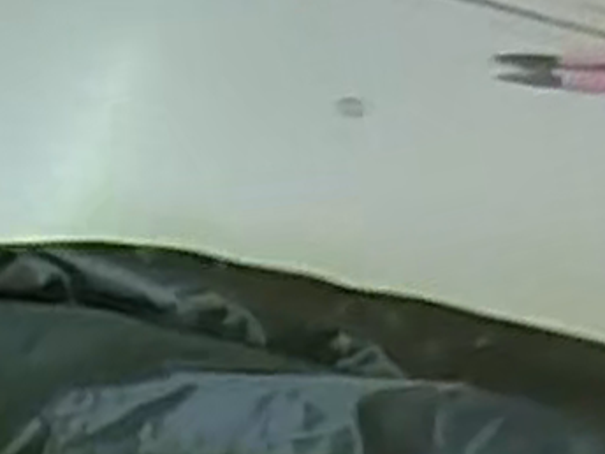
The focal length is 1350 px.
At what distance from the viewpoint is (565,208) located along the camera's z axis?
26.99 inches

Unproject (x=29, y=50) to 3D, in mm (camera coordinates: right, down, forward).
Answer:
(-161, -104, 787)

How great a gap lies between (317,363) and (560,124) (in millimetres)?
230

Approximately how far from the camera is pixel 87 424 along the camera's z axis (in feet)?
1.637

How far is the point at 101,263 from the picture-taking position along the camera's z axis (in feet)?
1.820

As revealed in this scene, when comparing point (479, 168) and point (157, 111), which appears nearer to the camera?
point (479, 168)

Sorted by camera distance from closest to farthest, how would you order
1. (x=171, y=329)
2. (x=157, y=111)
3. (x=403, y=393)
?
(x=403, y=393) < (x=171, y=329) < (x=157, y=111)

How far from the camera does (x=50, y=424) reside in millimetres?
501

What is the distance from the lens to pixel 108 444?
49.8cm

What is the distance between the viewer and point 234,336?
21.08 inches

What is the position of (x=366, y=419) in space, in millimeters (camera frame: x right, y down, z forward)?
(23, 69, 482)

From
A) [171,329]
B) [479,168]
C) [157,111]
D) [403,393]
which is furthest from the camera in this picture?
[157,111]

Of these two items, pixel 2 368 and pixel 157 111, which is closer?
pixel 2 368

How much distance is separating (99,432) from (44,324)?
0.062 m

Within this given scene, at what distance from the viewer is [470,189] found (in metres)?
0.673

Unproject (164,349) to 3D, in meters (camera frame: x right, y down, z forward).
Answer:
(-0.054, 0.048, 0.529)

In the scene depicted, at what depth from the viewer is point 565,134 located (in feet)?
2.279

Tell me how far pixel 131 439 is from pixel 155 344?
0.047 m

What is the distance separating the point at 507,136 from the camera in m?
0.687

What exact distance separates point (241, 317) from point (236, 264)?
0.155 ft

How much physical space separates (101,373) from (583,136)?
0.299 metres
